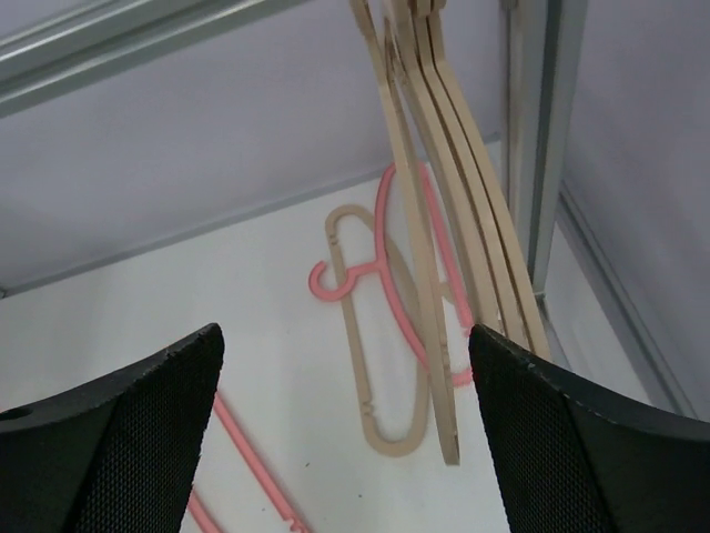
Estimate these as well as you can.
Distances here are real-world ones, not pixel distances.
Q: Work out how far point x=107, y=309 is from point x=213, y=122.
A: 41.2 cm
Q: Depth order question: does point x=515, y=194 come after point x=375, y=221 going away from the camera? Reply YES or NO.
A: NO
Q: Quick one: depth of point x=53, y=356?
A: 78.9 cm
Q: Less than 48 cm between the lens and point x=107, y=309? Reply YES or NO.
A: NO
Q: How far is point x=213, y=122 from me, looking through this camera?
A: 68.4 cm
